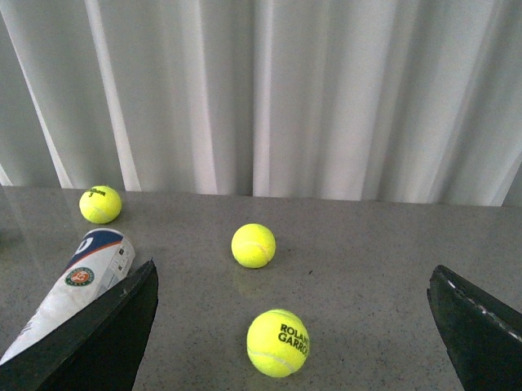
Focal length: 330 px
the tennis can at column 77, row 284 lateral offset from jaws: left by 222 millimetres
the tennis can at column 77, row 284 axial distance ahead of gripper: 198 millimetres
